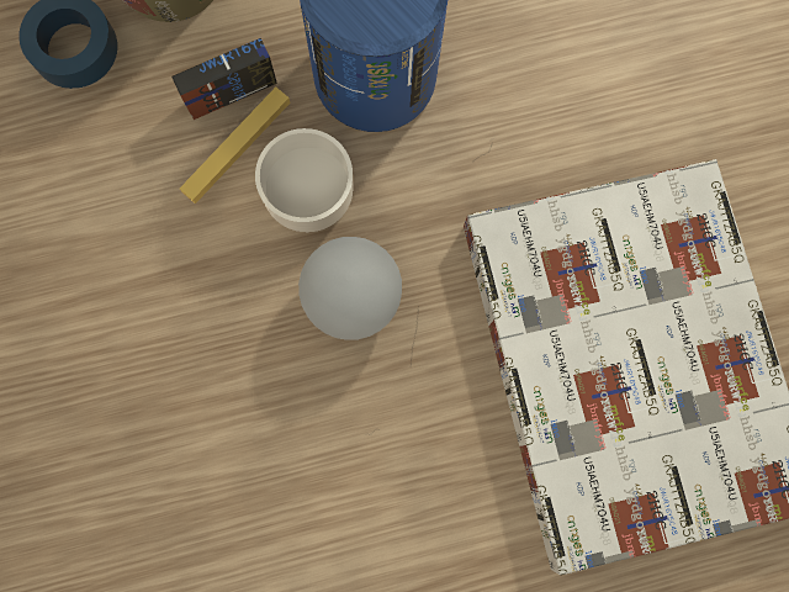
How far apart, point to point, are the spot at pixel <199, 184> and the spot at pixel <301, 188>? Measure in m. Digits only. 0.059
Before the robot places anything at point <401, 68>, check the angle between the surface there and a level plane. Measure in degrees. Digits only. 90
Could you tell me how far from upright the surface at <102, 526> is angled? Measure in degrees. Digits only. 90
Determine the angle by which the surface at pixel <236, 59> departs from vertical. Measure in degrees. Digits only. 90
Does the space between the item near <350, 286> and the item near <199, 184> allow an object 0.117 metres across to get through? No
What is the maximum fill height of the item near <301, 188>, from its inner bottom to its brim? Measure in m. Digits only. 0.023
